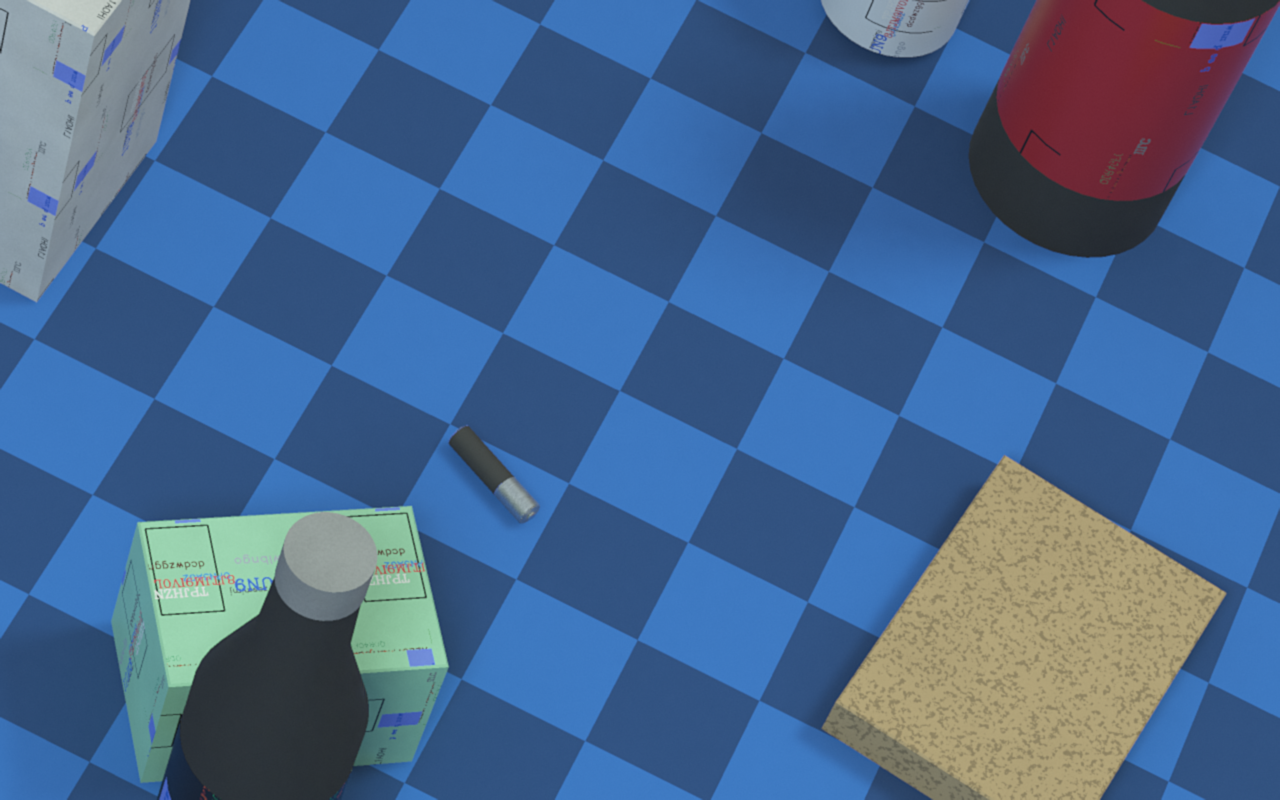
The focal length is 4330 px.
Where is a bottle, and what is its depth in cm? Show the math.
Pixel: (283, 681)
Edge pixels: (213, 646), (366, 692)
Size in pixels = √((366 − 213)² + (692 − 646)²) = 160 px
Actual size ≈ 5.3 cm
Depth = focal length × actual size / size in pixels = 4330 × 5.3 / 160 = 143.4 cm
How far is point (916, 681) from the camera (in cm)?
164.6
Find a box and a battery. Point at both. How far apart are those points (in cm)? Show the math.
Box: pixel (1024, 651), depth ≈ 166.6 cm
Battery: pixel (494, 474), depth ≈ 166.8 cm
Offset in the image plane ≈ 21.5 cm
Depth offset = 166.8 − 166.6 = 0.2 cm
Total distance = √(offset in the image plane² + depth offset²) = √(21.5² + 0.2²) = 21.5 cm
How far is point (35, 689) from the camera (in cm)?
157.7
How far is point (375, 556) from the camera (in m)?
1.365
